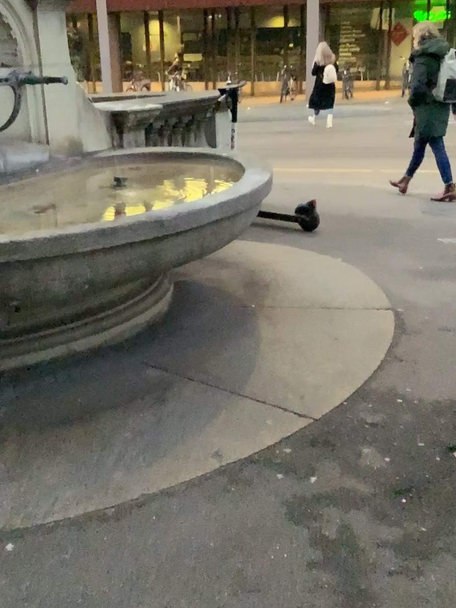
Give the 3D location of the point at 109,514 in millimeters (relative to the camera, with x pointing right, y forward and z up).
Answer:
(-392, 2629, -697)

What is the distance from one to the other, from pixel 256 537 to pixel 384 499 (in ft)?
1.60

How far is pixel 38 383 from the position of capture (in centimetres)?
367

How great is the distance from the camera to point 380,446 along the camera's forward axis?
3070 mm

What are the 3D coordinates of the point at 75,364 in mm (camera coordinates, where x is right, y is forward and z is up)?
(-740, 3879, -293)

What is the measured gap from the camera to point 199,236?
3856 millimetres

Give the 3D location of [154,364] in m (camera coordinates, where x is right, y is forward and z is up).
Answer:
(-0.35, 3.87, -0.29)

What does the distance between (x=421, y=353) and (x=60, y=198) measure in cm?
208

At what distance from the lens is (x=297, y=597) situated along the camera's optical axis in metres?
2.21

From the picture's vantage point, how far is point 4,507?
2675mm

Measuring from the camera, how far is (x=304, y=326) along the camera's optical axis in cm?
433

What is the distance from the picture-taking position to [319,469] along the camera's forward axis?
2.91 metres

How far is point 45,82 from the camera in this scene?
15.9 ft

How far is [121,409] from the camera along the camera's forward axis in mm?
3398
